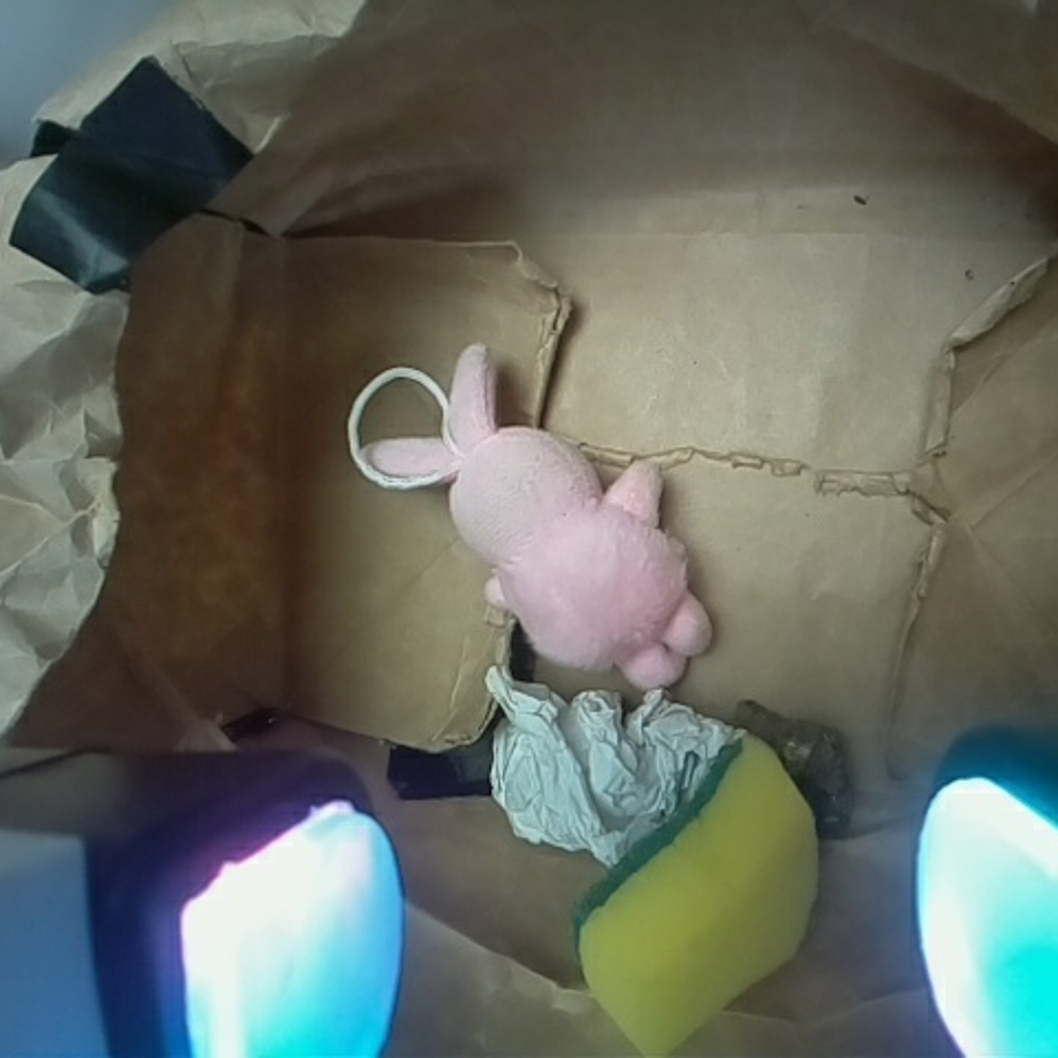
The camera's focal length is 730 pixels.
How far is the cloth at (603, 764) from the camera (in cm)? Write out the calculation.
True size ≈ 4.2 cm
Opposite edges: (591, 854), (614, 692)
Size in pixels = √((614 - 591)² + (854 - 692)²) = 164 px
Depth = focal length × true size / size in pixels = 730 × 4.2 / 164 = 18.7 cm
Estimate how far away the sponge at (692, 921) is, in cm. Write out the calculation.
True size ≈ 6.0 cm
Opposite edges: (608, 1010), (805, 803)
Size in pixels = √((805 - 608)² + (1010 - 803)²) = 286 px
Depth = focal length × true size / size in pixels = 730 × 6.0 / 286 = 15.3 cm
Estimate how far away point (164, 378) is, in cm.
19.5
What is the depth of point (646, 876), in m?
0.153
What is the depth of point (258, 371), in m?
0.222
